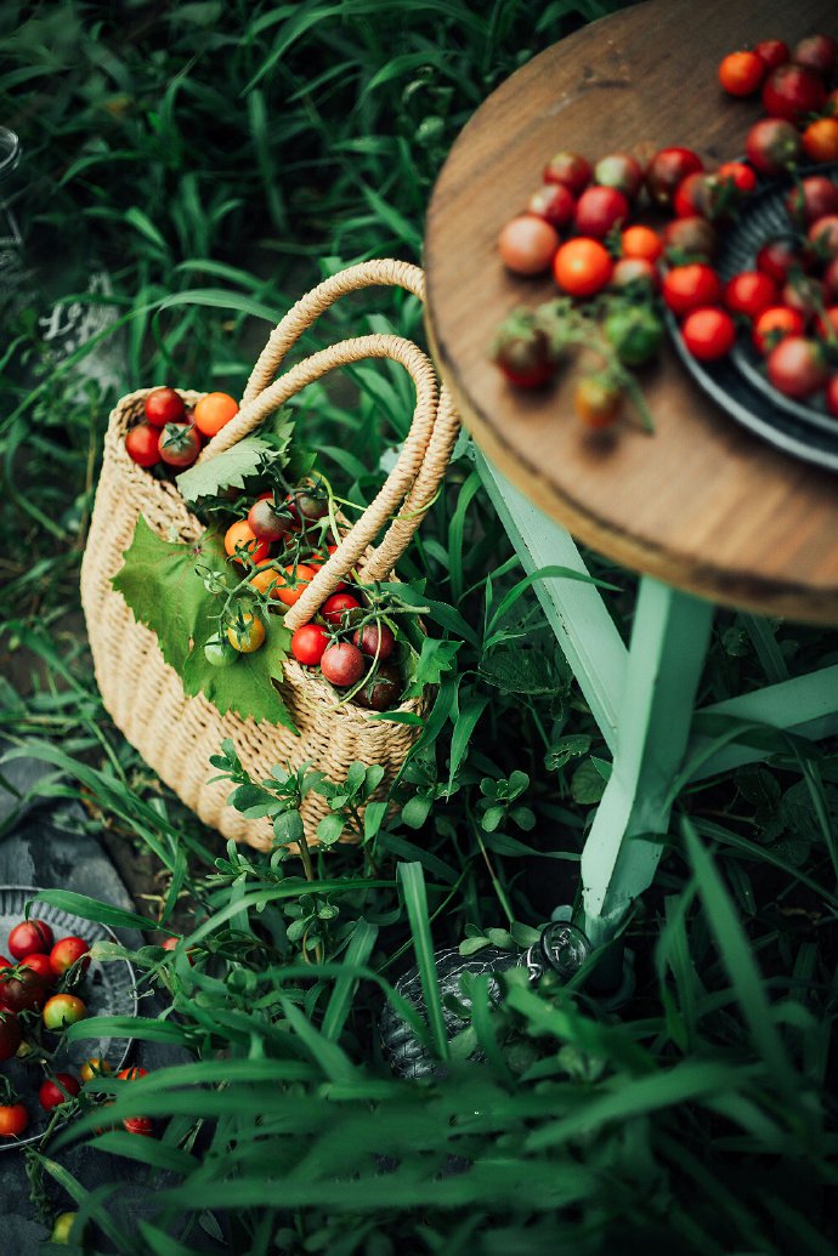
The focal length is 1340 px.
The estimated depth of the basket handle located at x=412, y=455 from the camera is 840mm.
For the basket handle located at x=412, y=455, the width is 162mm.
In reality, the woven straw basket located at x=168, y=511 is 265mm wide.
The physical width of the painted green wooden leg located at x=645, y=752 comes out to 36mm.
